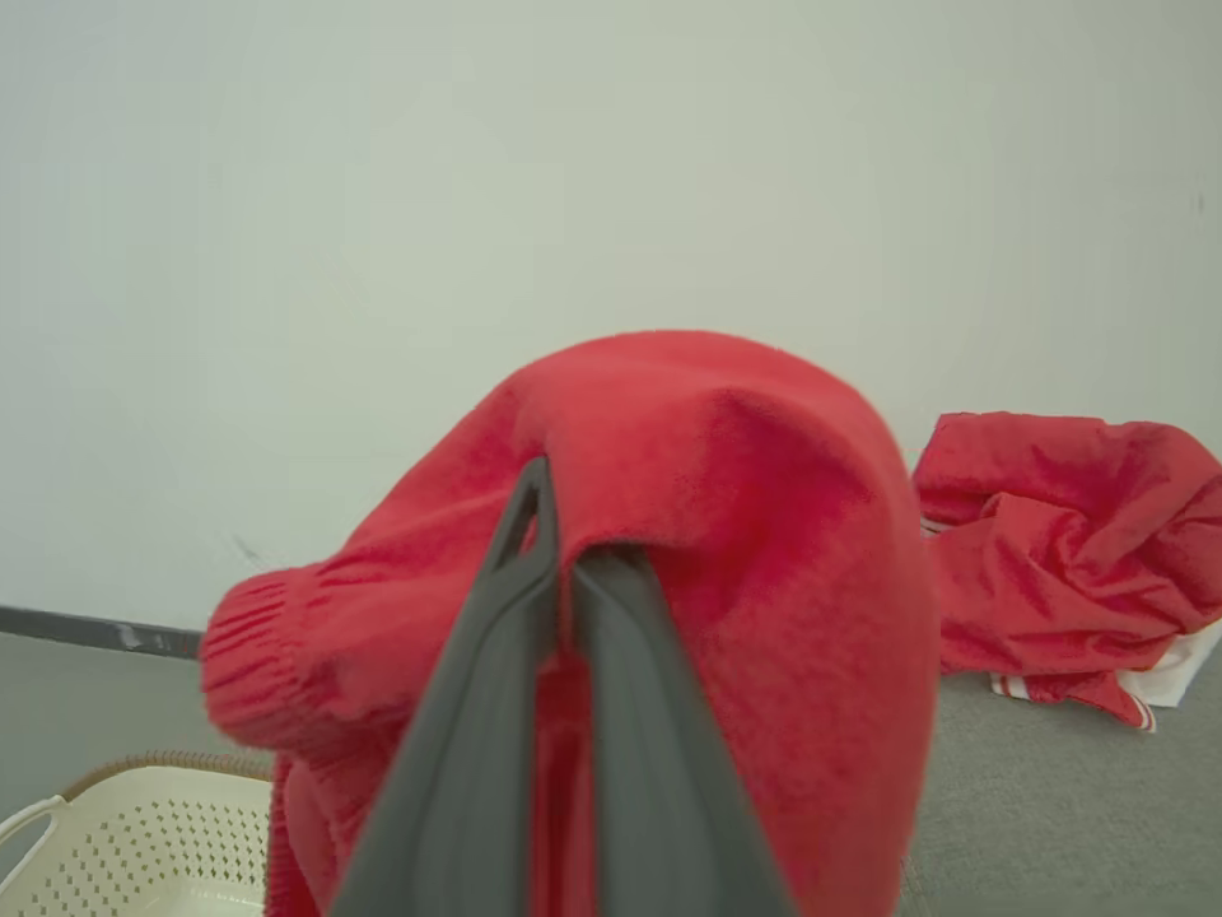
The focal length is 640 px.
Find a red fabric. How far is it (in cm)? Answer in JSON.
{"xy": [1096, 558], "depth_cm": 28.1}
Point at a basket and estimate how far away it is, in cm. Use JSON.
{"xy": [152, 848], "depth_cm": 52.9}
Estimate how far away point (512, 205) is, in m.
0.500
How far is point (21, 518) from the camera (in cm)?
73.7
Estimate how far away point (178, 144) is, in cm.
51.2
